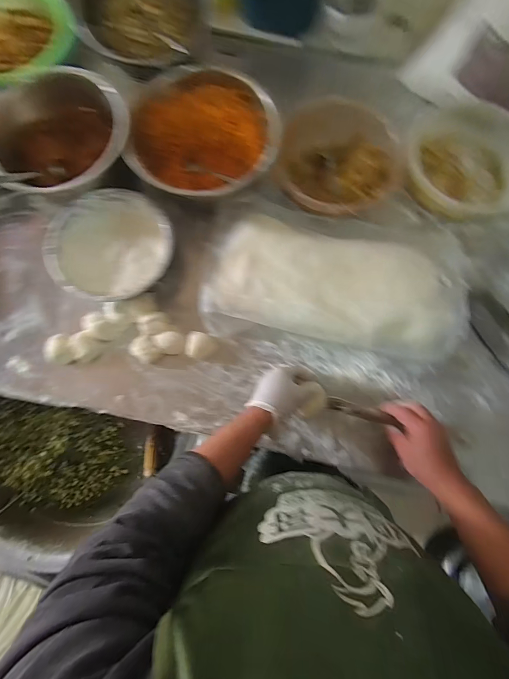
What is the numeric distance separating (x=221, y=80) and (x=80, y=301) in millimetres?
516

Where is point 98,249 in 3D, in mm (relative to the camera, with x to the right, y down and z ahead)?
(-304, -176, 639)

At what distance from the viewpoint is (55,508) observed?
35.06 inches

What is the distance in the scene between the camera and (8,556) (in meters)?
0.738

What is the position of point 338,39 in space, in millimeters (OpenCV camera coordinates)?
(193, -686, 745)

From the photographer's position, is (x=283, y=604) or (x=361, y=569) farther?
(x=361, y=569)

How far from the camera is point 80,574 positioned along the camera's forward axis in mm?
297

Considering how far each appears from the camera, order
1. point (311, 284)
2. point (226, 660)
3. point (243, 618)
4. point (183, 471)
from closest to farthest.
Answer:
point (226, 660) < point (243, 618) < point (183, 471) < point (311, 284)

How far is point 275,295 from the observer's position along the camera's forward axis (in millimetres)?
603

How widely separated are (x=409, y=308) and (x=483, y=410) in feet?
0.839

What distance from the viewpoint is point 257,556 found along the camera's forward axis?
287mm

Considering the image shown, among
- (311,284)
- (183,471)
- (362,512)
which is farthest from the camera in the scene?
(311,284)

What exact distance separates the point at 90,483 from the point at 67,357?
0.483 meters

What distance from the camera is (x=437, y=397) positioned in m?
0.620

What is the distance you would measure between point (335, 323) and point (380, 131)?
39.3 centimetres

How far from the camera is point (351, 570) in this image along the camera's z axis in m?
0.267

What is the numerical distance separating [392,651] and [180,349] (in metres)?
0.525

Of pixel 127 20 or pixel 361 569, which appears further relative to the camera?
pixel 127 20

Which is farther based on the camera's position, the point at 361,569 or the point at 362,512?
the point at 362,512

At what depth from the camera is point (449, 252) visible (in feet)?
2.133

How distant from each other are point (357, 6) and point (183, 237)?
613mm

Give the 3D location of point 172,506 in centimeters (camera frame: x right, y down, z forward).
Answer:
(-9.6, 19.4, 38.2)

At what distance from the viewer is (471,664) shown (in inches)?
8.19
